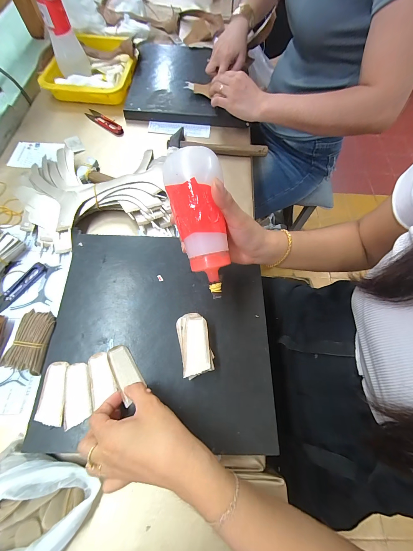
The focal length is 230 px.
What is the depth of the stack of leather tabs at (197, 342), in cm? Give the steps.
Edges: (190, 313), (199, 375)
True span parallel to the image plane ≈ 8.5 cm
Span in the image = √((199 − 190)² + (375 − 313)²) = 63 px
Depth = focal length × true span / span in the image = 230 × 8.5 / 63 = 31.0 cm
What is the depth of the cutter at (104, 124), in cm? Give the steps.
Edges: (86, 112), (123, 135)
True span parallel to the image plane ≈ 10.1 cm
Span in the image = √((123 − 86)² + (135 − 112)²) = 44 px
Depth = focal length × true span / span in the image = 230 × 10.1 / 44 = 52.8 cm
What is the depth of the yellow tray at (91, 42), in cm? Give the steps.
Edges: (39, 75), (133, 75)
True span parallel to the image plane ≈ 23.8 cm
Span in the image = 133 − 39 = 94 px
Depth = focal length × true span / span in the image = 230 × 23.8 / 94 = 58.2 cm
